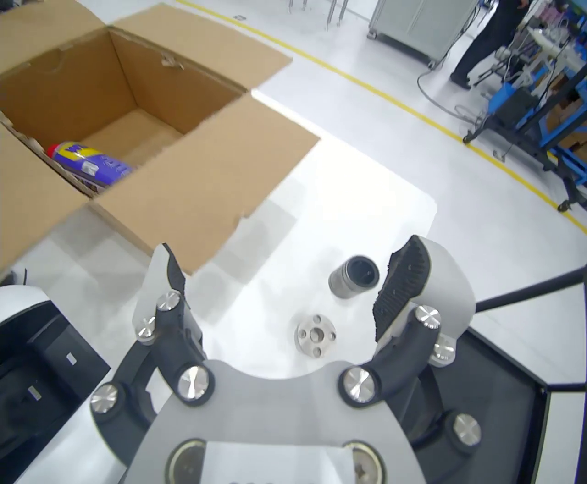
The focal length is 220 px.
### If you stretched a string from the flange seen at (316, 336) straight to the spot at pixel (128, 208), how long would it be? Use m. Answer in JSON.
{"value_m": 0.278}

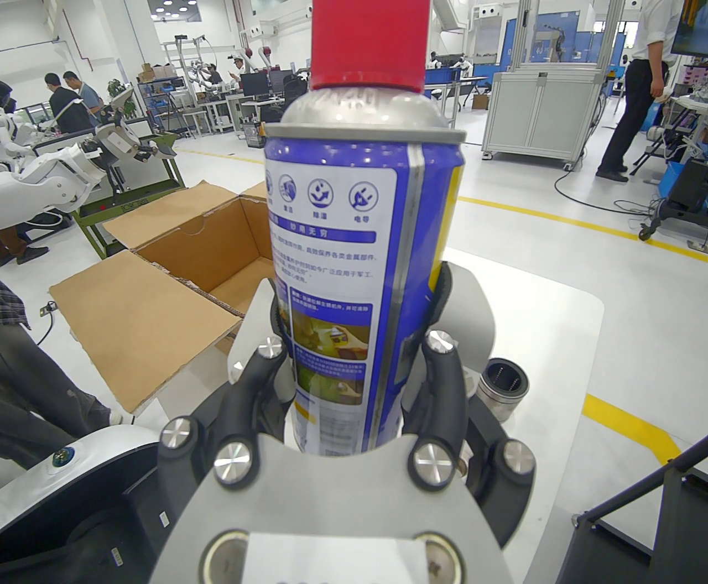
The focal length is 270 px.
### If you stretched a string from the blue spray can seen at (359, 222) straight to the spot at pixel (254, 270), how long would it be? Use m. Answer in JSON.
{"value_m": 0.568}

